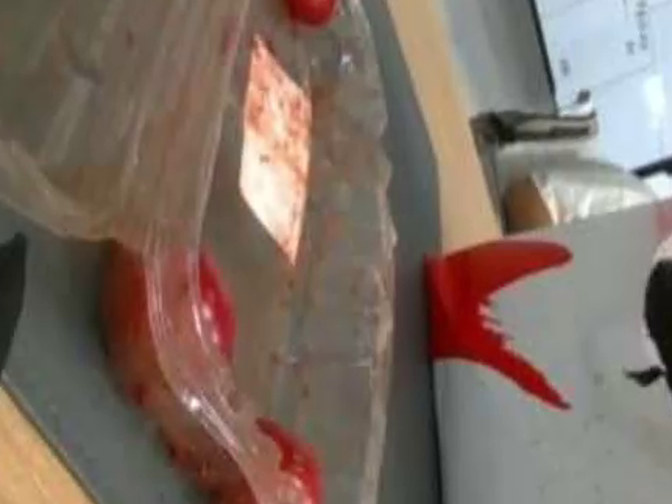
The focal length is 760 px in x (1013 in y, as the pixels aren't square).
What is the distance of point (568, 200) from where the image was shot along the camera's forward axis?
2.109m

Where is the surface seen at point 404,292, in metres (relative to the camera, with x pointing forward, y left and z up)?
(0.416, -0.036, -0.017)

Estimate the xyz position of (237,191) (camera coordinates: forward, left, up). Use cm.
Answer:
(21.0, 2.8, 1.3)

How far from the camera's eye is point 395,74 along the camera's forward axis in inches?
19.44

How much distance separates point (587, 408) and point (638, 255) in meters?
0.069

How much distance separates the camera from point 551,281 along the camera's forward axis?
0.414 meters

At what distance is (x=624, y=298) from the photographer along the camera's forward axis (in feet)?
1.227

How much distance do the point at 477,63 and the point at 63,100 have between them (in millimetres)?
3331

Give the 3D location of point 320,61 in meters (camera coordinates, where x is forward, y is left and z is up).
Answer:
(0.280, 0.006, 0.052)

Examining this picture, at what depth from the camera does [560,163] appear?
2176 millimetres

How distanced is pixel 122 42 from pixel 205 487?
8.3 centimetres

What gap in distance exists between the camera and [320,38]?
283mm

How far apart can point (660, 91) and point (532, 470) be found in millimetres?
3253

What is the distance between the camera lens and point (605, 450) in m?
0.337

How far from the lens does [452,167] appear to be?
0.657 meters

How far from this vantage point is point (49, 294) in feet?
0.470

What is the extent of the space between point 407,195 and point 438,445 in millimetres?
117

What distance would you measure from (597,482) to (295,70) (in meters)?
0.189
